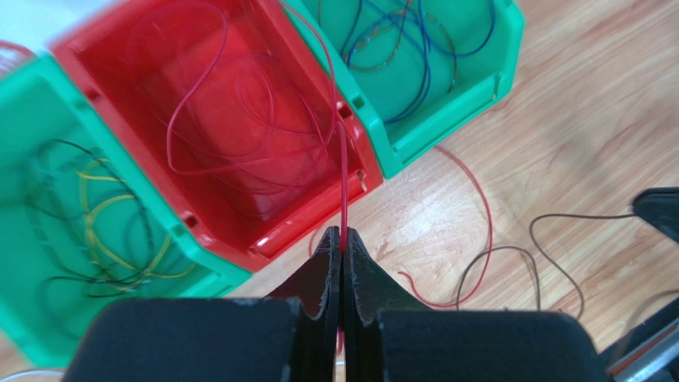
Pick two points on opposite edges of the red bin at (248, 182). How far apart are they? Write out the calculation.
Physical span ~ 11.9 cm
Edge pixels: (141, 168), (309, 49)
Apparent span = sqrt((309 - 141)**2 + (168 - 49)**2) = 206 px
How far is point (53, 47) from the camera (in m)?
0.19
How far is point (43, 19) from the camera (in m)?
0.26
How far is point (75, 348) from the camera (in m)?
0.22
